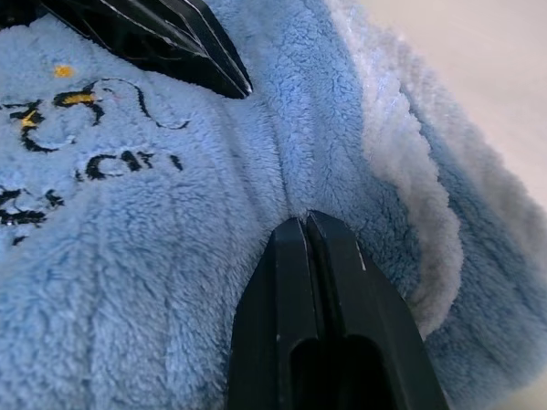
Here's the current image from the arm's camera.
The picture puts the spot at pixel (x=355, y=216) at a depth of 92 millimetres.
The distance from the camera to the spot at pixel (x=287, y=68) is 115 millimetres.
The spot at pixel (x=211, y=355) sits 65 millimetres from the camera.
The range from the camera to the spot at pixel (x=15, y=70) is 92 millimetres.
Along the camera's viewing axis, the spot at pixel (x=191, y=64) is 110 millimetres out.
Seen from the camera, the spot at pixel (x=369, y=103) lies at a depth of 101 millimetres.
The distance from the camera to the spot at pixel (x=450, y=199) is 84 millimetres.
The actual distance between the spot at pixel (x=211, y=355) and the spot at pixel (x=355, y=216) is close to 49 millimetres.
